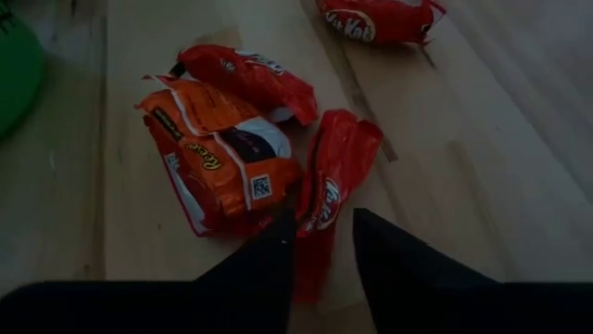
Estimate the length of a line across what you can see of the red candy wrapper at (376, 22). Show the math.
Actual span ~ 5.3 cm
Edge pixels: (329, 22), (435, 22)
Apparent span = 435 - 329 = 106 px
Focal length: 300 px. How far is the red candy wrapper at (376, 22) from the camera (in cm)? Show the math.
Depth = focal length * actual span / apparent span = 300 * 5.3 / 106 = 15.0 cm
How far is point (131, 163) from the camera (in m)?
0.161
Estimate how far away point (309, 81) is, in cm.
16.2
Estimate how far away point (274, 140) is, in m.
0.123
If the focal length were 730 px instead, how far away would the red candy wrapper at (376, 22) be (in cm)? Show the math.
Depth = focal length * actual span / apparent span = 730 * 5.3 / 106 = 36.5 cm
